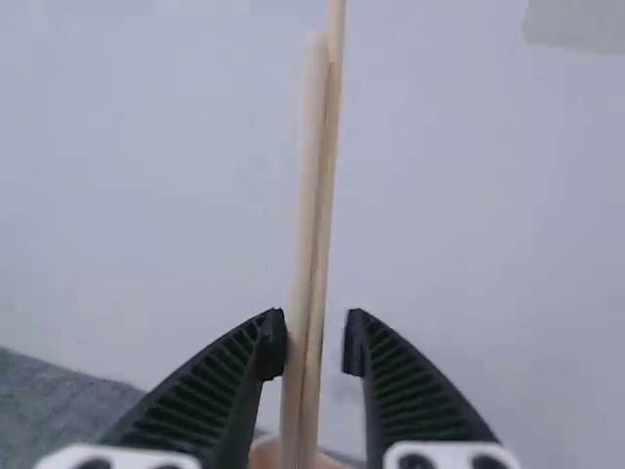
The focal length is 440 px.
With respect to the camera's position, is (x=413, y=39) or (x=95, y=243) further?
(x=95, y=243)

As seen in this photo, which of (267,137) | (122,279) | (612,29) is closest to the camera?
(612,29)

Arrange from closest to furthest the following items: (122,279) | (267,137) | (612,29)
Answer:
(612,29) → (267,137) → (122,279)

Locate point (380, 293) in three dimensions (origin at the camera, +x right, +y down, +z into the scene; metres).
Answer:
(0.049, 0.043, 0.302)

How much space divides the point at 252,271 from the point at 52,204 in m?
0.168

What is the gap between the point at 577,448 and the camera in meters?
0.304

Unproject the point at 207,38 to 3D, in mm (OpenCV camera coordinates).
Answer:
(-61, -116, 270)

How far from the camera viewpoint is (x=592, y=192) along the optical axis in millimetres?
238

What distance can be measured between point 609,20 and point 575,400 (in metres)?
0.228

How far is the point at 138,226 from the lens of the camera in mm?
331

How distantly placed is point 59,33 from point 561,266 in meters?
0.353

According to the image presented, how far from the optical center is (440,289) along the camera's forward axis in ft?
0.944

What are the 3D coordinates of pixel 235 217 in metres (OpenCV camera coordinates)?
(-0.050, -0.009, 0.305)

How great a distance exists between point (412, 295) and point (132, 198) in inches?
8.26

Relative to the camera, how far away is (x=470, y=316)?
0.290 m

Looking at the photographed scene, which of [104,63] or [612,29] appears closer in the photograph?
[612,29]

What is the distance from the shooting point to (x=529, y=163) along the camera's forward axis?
9.48 inches

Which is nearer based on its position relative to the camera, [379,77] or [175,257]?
[379,77]

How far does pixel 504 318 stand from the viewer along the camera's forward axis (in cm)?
28.3

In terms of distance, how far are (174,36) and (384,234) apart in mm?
179

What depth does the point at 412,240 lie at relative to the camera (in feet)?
0.913

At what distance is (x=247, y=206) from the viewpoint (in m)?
0.300

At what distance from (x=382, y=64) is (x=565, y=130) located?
0.101 m
